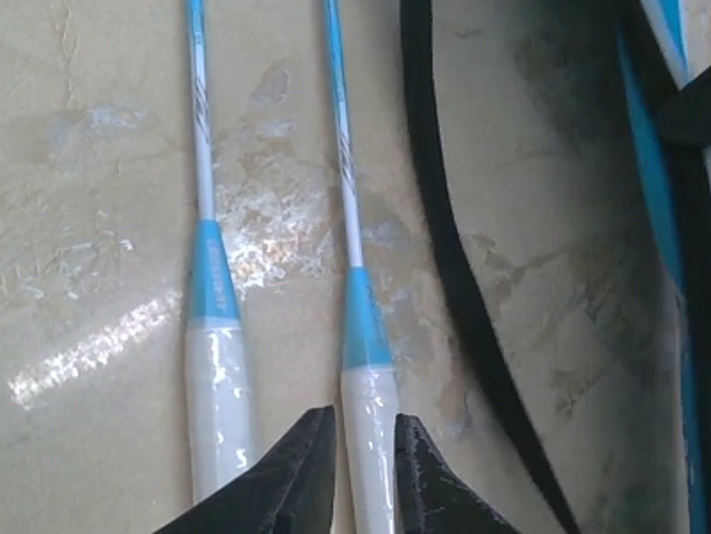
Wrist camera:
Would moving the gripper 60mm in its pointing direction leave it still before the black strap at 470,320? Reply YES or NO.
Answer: YES
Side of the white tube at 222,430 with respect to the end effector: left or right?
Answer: Left
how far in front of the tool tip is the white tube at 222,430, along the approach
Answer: Approx. 6.4cm
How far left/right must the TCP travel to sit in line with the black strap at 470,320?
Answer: Right 4.5cm
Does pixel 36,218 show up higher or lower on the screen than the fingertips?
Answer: Higher
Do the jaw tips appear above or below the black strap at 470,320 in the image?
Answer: Below
